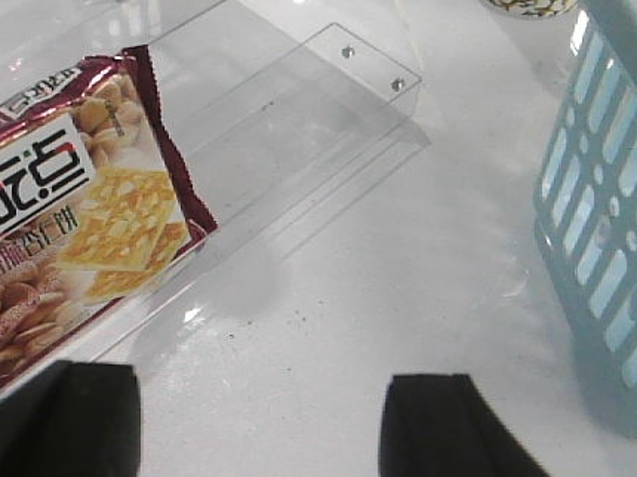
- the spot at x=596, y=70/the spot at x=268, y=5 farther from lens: the spot at x=268, y=5
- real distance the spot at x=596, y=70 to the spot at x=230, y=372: 228 mm
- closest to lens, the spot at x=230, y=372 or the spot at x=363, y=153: the spot at x=230, y=372
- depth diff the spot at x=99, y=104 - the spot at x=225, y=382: -54 mm
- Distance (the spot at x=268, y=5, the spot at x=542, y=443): 371 mm
